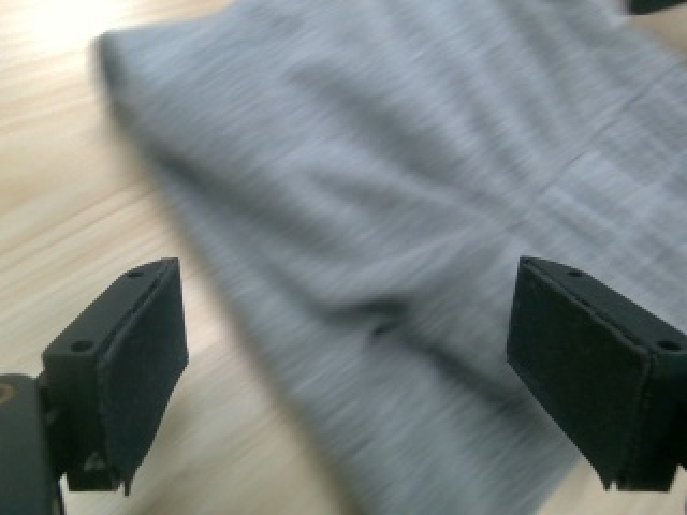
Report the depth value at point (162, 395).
7.9 cm

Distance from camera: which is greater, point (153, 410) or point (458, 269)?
point (458, 269)

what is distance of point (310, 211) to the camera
13.7 cm

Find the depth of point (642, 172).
20.1 cm

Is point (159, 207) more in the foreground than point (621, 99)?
yes

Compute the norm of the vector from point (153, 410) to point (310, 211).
7.6 cm

